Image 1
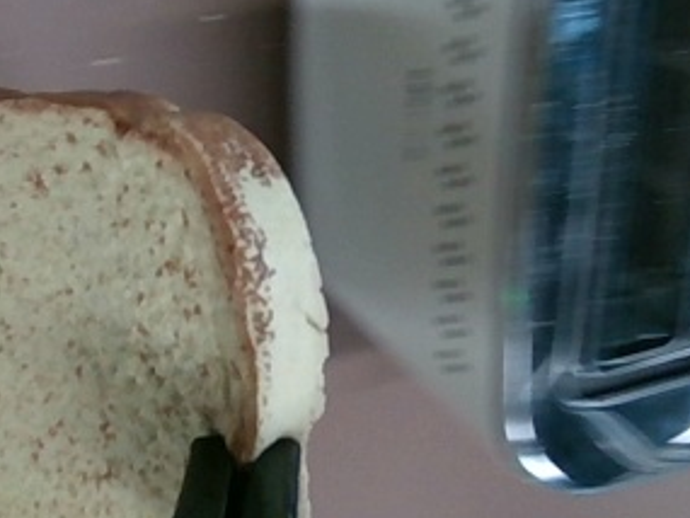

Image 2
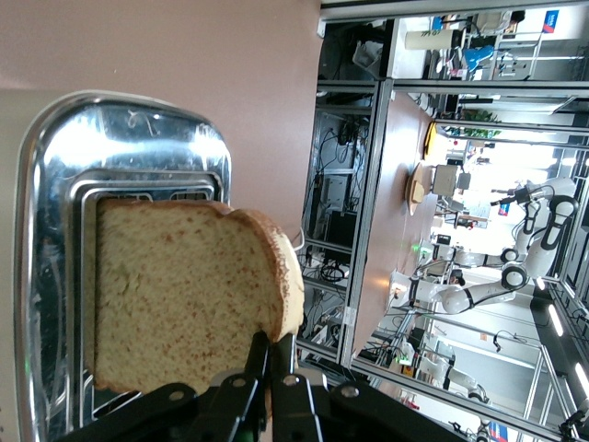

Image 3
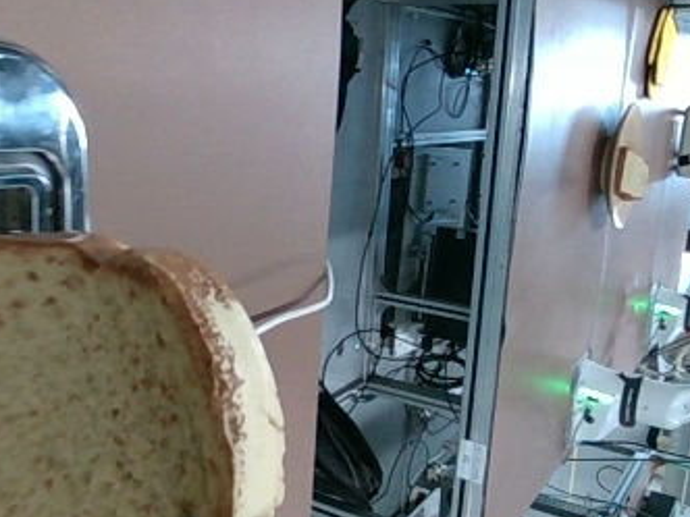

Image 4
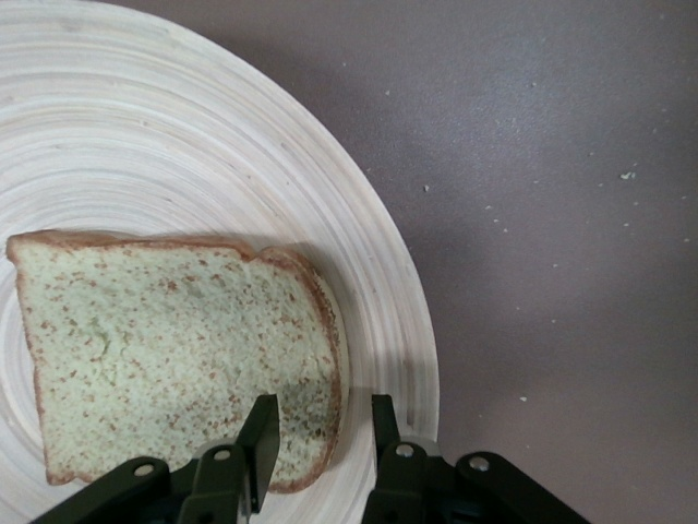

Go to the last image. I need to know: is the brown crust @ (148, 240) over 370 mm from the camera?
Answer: No
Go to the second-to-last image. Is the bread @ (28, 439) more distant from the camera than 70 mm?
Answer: Yes
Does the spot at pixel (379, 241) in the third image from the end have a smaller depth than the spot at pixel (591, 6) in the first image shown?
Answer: No
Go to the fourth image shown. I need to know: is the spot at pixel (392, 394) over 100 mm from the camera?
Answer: Yes
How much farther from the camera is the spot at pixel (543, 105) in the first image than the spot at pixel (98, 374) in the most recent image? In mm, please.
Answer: 69 mm
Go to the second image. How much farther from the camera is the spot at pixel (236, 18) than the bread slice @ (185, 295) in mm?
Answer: Approximately 344 mm
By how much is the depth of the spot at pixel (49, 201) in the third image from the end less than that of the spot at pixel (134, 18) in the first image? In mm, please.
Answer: 198 mm
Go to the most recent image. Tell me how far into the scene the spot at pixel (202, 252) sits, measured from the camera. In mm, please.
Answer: Approximately 164 mm
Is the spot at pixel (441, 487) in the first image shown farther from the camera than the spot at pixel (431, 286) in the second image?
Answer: No
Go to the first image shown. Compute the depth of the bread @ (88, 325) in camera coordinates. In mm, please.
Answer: Approximately 168 mm
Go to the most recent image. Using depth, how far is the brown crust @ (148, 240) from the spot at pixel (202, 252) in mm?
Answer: Approximately 26 mm
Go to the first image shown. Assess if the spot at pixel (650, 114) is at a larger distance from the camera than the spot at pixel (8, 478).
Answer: Yes
